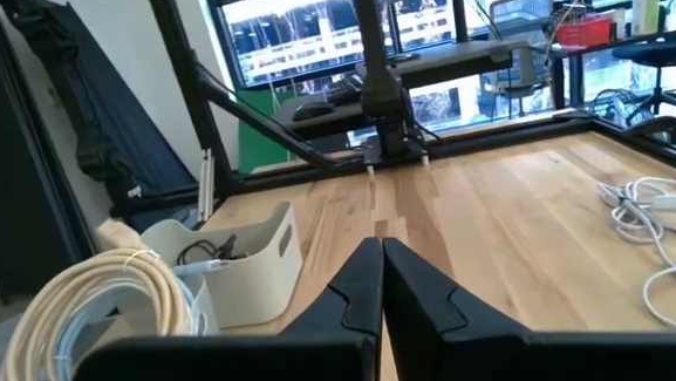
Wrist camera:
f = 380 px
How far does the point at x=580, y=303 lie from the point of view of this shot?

32.3 centimeters

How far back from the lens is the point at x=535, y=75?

281.4 centimeters

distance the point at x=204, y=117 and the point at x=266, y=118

12.1 centimeters

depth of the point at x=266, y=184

81.1 centimeters

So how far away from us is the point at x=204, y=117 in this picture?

75.8 centimeters

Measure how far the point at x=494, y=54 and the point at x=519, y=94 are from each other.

213.8 centimeters

